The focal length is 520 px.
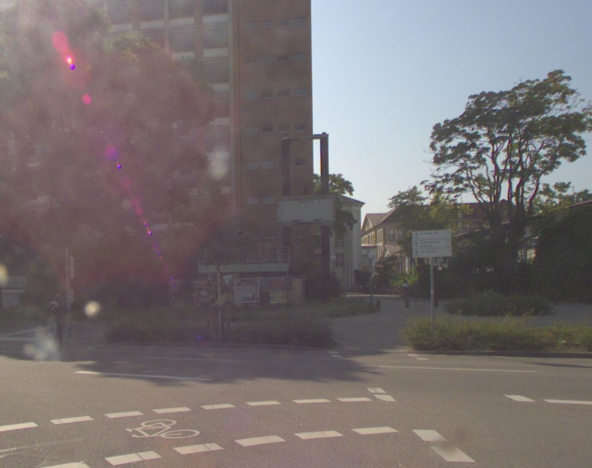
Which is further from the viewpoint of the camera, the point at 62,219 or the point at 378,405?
the point at 62,219

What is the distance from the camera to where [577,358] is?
1397 centimetres

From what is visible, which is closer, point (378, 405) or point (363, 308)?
point (378, 405)

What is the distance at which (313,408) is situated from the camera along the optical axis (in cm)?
727

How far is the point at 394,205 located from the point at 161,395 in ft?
163

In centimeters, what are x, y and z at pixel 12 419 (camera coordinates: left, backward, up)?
(359, -577, -229)

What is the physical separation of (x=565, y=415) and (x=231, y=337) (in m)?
10.6

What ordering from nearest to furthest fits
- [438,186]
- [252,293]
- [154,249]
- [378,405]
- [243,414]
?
1. [243,414]
2. [378,405]
3. [252,293]
4. [154,249]
5. [438,186]

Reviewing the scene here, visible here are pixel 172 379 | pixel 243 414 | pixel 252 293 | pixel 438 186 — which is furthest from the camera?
pixel 438 186

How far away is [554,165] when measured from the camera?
4352 centimetres

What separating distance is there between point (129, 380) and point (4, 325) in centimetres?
1881

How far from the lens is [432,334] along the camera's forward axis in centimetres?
1548

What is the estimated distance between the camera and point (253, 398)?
7.70m

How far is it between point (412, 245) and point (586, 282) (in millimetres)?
22819

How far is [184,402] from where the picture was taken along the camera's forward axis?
722 cm

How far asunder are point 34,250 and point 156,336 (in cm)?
1374

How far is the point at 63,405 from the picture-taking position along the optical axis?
22.2ft

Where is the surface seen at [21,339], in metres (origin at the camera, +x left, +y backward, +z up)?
(10.65, -18.02, -3.94)

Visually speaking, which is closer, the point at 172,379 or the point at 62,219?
the point at 172,379

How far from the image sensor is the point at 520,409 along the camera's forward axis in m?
7.68

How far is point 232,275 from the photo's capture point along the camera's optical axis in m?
27.4

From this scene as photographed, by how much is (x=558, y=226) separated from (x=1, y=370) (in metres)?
35.9

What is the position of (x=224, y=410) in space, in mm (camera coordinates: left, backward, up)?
(1001, -6901, -2387)
